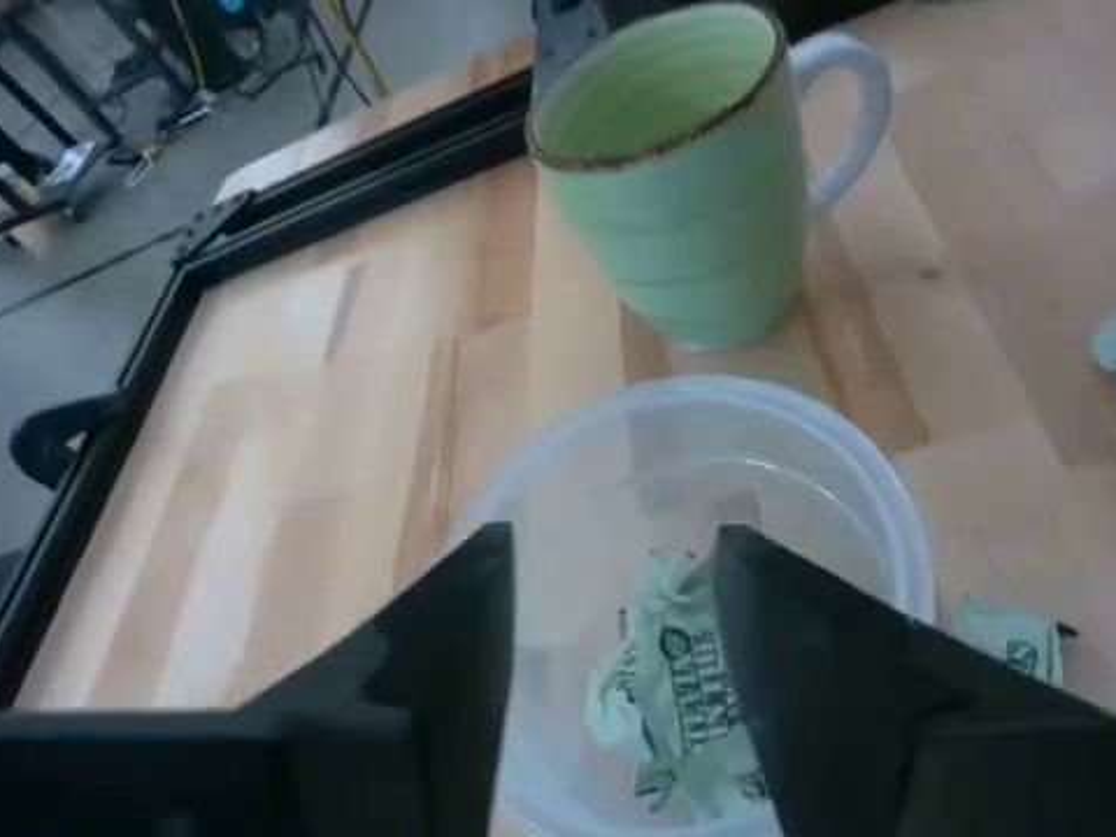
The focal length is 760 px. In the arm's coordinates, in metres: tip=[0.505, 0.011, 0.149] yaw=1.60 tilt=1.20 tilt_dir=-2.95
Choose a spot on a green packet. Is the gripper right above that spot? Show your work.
Green packet: at (670, 684)
Where the gripper would land: (727, 738)
Offset right in the picture ≈ -0.010 m
Offset up in the picture ≈ 0.012 m
Picture right, in the arm's axes = (cos(yaw), sin(yaw)) = (cos(1.60), sin(1.60)) = (-0.029, 1.000)
Picture up, in the arm's axes = (-sin(yaw), cos(yaw)) = (-1.000, -0.029)
Move = offset right × picture right + offset up × picture up = -0.010 × (-0.029, 1.000) + 0.012 × (-1.000, -0.029) = (-0.012, -0.010) m
Target = tip + move = (0.505, 0.011) + (-0.012, -0.010) = (0.493, 0.001) m
Distance to move = √((-0.012)² + (-0.010)²) = 0.016 m
Lined up (within 0.02 m)? 0.016 < 0.02, so yes
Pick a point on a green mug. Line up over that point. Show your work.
Green mug: at (682, 173)
Where the gripper would land: (727, 738)
Offset right in the picture ≈ 0.024 m (measured parallel to the ground, though from here the point appears left of the landing spot)
Offset up in the picture ≈ 0.147 m
Picture right, in the arm's axes = (cos(yaw), sin(yaw)) = (cos(1.60), sin(1.60)) = (-0.029, 1.000)
Picture up, in the arm's axes = (-sin(yaw), cos(yaw)) = (-1.000, -0.029)
Move = offset right × picture right + offset up × picture up = 0.024 × (-0.029, 1.000) + 0.147 × (-1.000, -0.029) = (-0.148, 0.020) m
Target = tip + move = (0.505, 0.011) + (-0.148, 0.020) = (0.357, 0.031) m
Distance to move = √((-0.148)² + 0.020²) = 0.149 m
Lined up before the move (within 0.02 m)? 0.149 ≥ 0.02, so no
